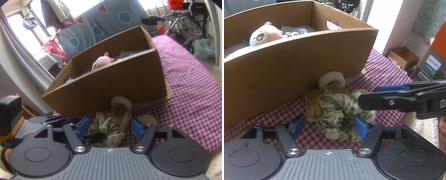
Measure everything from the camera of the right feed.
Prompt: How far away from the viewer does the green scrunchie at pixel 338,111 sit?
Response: Approximately 15.9cm.

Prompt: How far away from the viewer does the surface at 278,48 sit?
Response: Approximately 11.7cm.

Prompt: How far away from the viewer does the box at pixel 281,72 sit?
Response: Approximately 14.3cm.

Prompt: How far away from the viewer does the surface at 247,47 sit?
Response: Approximately 19.1cm.

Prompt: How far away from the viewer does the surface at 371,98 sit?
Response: Approximately 12.2cm.

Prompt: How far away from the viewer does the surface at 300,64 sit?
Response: Approximately 15.5cm.

